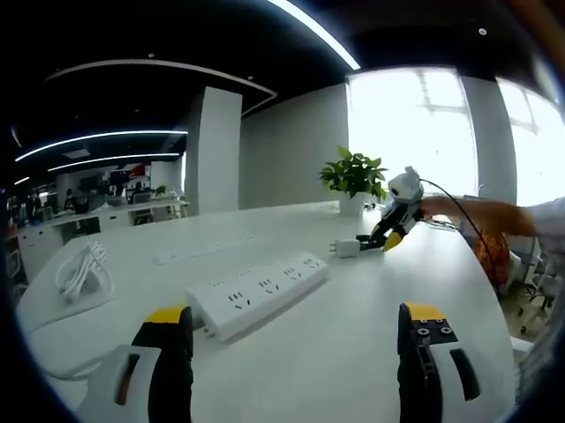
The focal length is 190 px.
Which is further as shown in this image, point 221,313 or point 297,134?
point 297,134

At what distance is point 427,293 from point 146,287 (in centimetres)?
44.6

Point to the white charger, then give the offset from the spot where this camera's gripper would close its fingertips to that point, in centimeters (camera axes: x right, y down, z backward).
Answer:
[347, 248], offset (12.0, 0.7, -25.2)

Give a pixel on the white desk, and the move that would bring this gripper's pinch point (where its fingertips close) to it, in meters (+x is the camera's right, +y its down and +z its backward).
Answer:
(353, 352), offset (0.061, 0.072, -0.012)

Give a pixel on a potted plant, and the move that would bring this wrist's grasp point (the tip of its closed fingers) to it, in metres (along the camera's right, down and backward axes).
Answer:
(353,176), offset (0.315, -0.276, -0.759)

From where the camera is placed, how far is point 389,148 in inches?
76.68

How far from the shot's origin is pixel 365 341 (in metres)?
0.149

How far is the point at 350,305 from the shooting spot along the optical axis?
0.217 meters

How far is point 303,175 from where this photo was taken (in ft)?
9.356

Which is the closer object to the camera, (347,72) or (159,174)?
(347,72)

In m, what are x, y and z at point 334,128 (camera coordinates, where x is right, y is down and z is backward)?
(0.609, -1.330, -2.373)

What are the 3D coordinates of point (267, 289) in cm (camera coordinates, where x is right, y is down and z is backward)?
(-2.8, 8.2, -21.4)

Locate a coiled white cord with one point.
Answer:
(79,273)

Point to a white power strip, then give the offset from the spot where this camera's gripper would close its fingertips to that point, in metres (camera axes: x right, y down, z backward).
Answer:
[260,295], offset (-0.032, 0.035, -0.077)

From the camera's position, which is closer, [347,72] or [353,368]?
[353,368]

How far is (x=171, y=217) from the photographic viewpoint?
3.368 m

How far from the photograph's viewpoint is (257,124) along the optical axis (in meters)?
3.380

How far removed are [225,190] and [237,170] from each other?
0.405 m

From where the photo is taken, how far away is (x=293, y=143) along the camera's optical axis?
9.418ft

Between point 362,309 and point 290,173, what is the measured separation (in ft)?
9.698

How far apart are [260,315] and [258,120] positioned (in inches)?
152.75

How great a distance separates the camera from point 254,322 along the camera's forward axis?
0.178 metres
